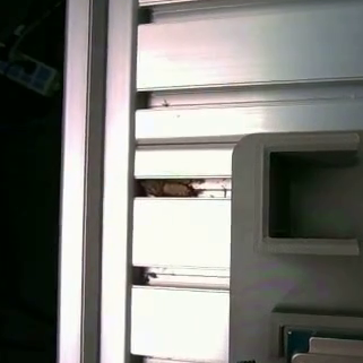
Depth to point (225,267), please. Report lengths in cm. 18.7
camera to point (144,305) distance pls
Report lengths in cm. 19.7
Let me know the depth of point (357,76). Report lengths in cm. 18.0
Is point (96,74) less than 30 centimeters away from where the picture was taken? Yes
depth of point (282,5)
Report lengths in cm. 19.2
